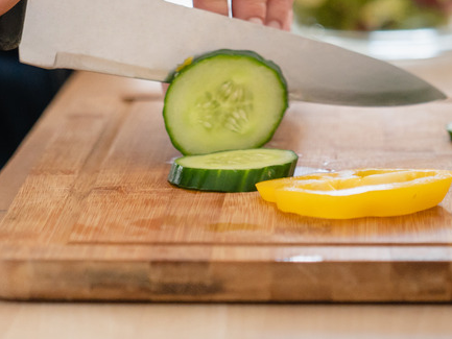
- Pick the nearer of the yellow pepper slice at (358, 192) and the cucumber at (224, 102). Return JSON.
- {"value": "yellow pepper slice"}
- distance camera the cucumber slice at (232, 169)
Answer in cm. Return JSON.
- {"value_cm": 46.6}
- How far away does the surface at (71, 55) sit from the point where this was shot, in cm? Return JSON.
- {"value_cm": 51.5}
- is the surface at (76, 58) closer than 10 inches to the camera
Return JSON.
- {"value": false}
